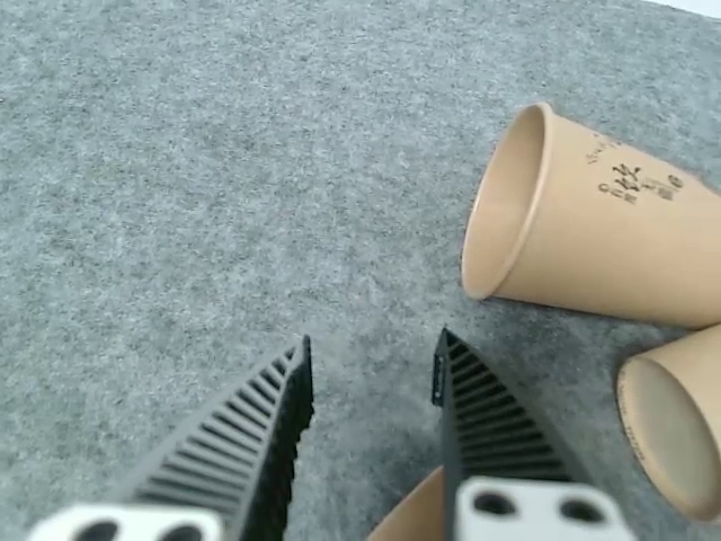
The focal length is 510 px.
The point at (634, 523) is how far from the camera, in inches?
6.3 in
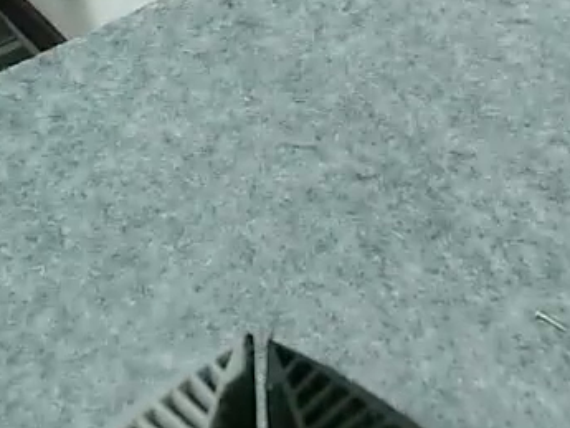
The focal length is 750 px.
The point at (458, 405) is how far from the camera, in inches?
8.6 in
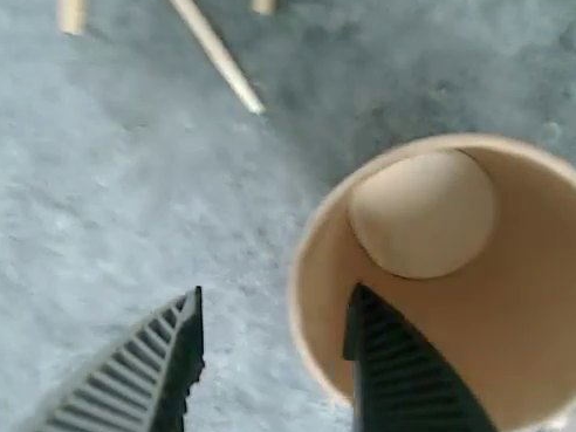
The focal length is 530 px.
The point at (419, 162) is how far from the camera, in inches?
7.3 in
